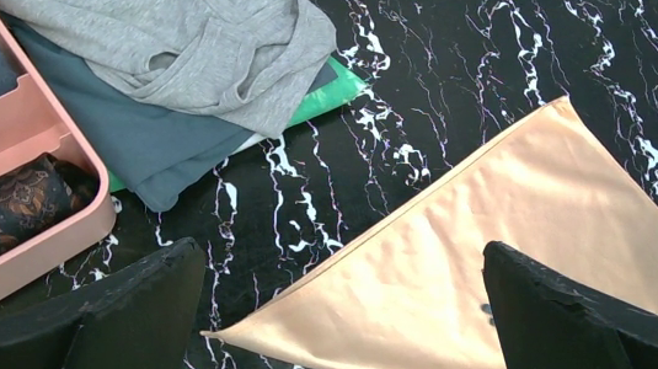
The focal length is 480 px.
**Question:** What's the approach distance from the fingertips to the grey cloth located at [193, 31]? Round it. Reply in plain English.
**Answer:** Roughly 30 centimeters ahead of the tips.

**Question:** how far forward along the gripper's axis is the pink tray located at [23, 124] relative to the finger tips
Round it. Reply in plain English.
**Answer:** Approximately 21 centimeters.

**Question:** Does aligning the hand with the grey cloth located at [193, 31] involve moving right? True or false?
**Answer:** false

